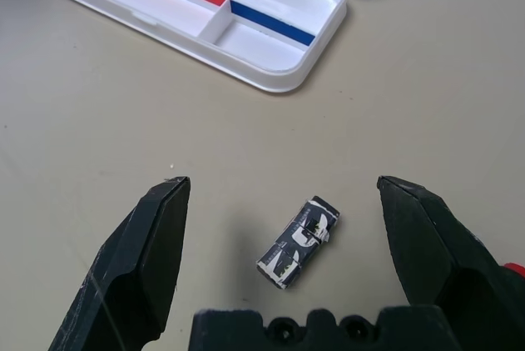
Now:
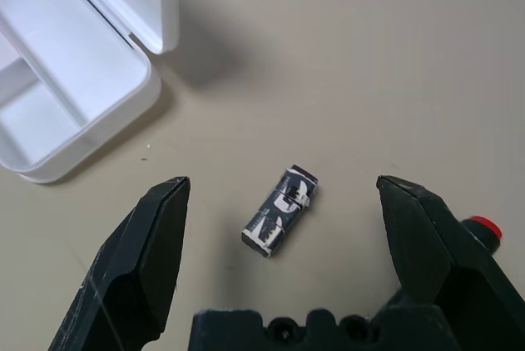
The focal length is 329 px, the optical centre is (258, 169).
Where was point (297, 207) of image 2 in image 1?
[315, 241]
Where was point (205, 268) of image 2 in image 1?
[220, 296]
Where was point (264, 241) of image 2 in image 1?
[280, 276]
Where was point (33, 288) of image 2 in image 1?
[56, 303]
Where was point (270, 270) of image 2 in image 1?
[285, 303]
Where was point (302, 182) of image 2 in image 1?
[322, 215]
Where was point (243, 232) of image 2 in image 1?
[258, 264]
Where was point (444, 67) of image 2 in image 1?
[485, 93]
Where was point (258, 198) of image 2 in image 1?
[277, 226]
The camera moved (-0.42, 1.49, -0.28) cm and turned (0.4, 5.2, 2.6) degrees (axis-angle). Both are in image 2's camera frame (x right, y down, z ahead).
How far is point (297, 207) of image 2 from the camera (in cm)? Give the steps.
Same point in image 1: (315, 241)
Lens distortion: small
Without the rotation = (315, 241) rotated by (-0.4, -5.2, -2.6) degrees = (288, 241)
Shift in y = 241 - 207 = 34 px
Pixels from centre = 241 - 169 = 72 px
Depth = (focal length * move down - pixels from centre * move ahead) / shift = (329 * 1.49 - 72 * (-0.28)) / 34 = (490.21 - (-20.16)) / 34 = 510.37 / 34 = 15.0 cm
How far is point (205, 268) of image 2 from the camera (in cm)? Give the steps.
Same point in image 1: (220, 296)
Lens distortion: small
Without the rotation = (220, 296) rotated by (-0.4, -5.2, -2.6) degrees = (195, 303)
Shift in y = 303 - 268 = 35 px
Pixels from centre = 303 - 169 = 134 px
Depth = (focal length * move down - pixels from centre * move ahead) / shift = (329 * 1.49 - 134 * (-0.28)) / 35 = (490.21 - (-37.52)) / 35 = 527.73 / 35 = 15.1 cm
